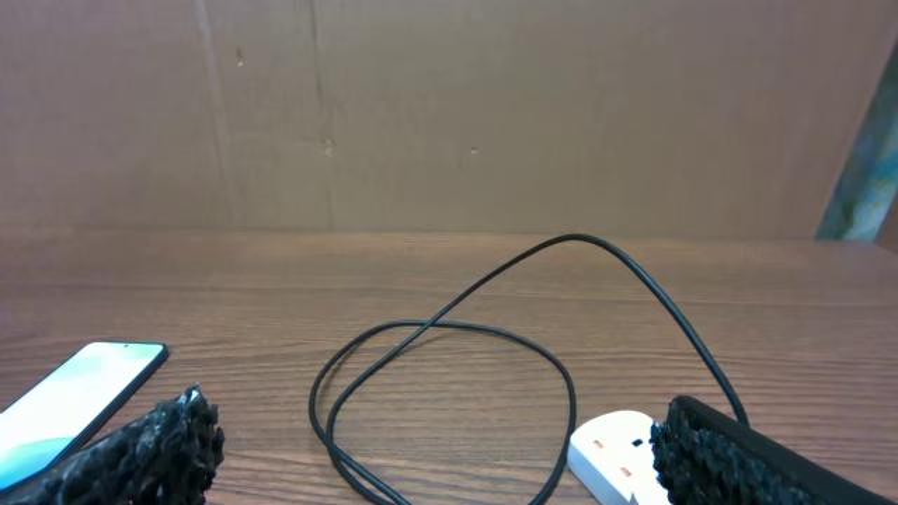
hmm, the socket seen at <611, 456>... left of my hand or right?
I'm going with right.
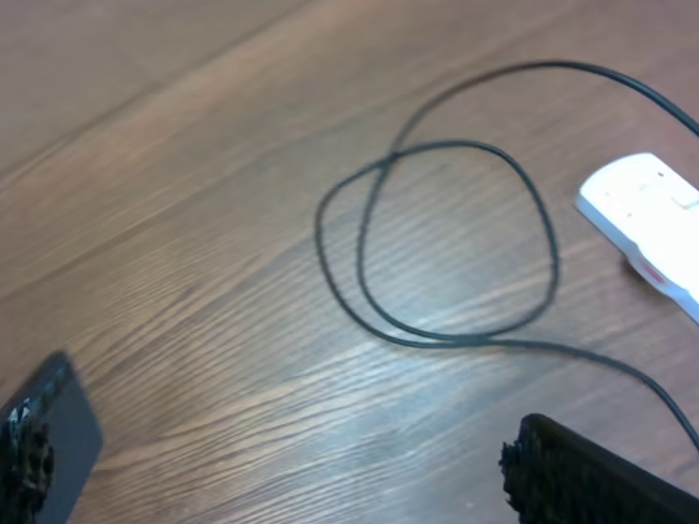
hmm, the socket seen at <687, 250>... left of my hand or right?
I'm going with right.
